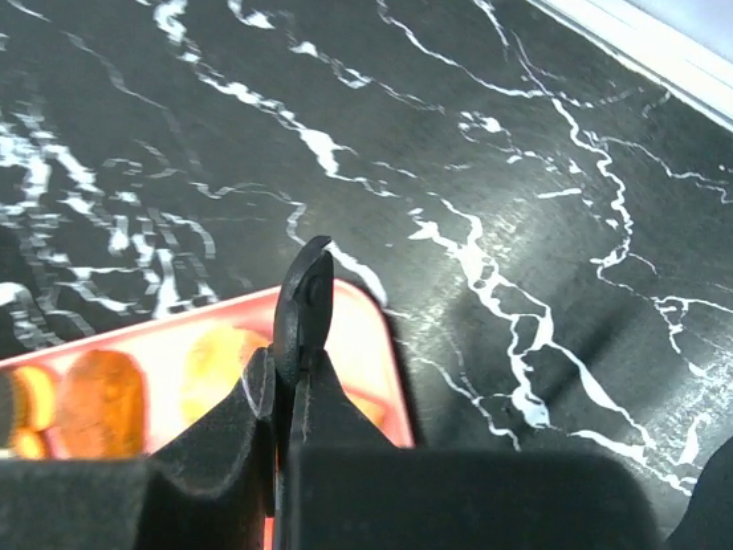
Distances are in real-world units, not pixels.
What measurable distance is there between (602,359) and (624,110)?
109 millimetres

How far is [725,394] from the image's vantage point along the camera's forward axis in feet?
0.804

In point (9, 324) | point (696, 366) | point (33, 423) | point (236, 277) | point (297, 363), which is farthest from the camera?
point (9, 324)

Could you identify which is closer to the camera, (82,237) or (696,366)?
(696,366)

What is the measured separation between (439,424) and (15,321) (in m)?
0.280

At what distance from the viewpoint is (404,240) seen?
0.285m

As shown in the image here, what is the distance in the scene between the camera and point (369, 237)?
0.290 m

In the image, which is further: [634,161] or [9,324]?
[9,324]

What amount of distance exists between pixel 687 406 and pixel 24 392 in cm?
35.7

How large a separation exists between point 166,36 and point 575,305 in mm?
267

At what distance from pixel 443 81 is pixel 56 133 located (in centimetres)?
24.3

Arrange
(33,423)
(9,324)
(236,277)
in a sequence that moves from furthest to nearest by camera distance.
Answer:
(9,324) → (33,423) → (236,277)

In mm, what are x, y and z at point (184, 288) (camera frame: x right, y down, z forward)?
(-104, 8, 321)

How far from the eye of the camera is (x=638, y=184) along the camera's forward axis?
25.7 centimetres

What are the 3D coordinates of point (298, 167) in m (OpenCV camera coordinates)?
(-0.036, -0.056, 0.302)

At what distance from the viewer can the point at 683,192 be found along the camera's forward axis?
0.252 metres

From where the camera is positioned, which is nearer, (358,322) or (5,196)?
(358,322)

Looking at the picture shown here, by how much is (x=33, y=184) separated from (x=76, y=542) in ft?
1.256

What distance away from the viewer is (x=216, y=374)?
0.271 meters

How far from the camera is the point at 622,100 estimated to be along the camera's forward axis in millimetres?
259

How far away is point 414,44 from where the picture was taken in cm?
28.6

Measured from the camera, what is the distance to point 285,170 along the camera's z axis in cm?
30.4

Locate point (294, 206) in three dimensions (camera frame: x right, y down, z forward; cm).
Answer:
(-3.8, -3.6, 30.3)
